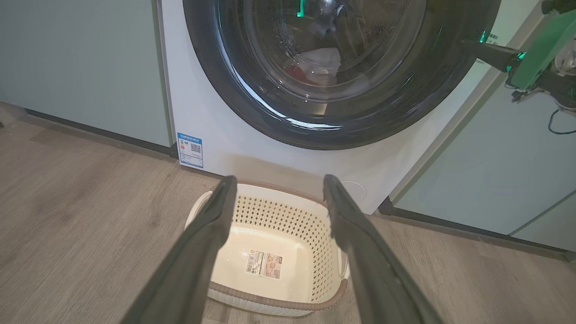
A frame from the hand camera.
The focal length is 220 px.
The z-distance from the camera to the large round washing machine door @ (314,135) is 46.6 centimetres.
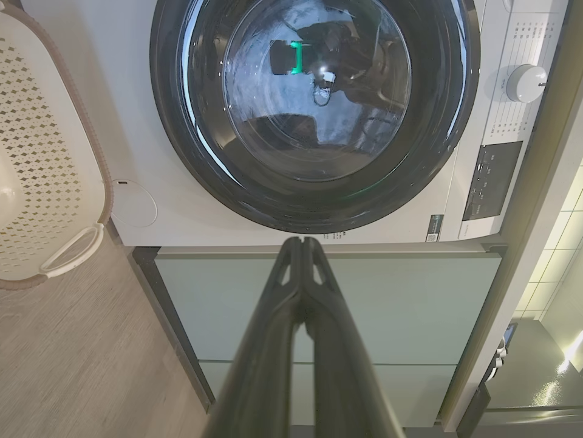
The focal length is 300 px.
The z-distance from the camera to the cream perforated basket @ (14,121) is 43.4 centimetres.
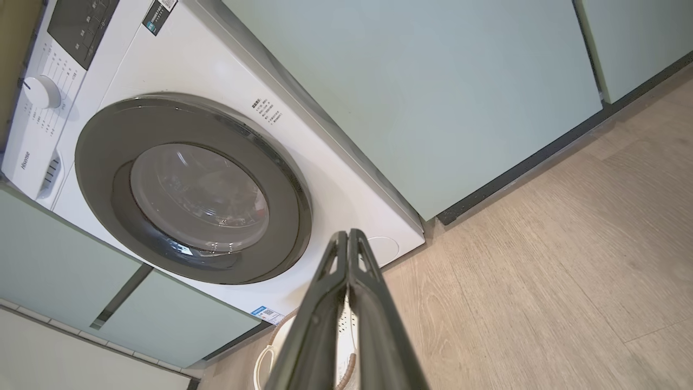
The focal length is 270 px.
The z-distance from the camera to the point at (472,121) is 50.8 centimetres.
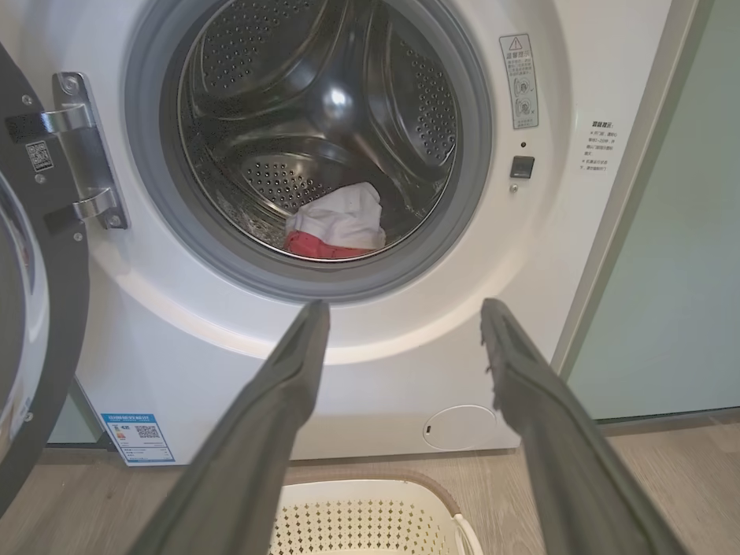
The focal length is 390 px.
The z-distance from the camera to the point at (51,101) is 33.3 centimetres.
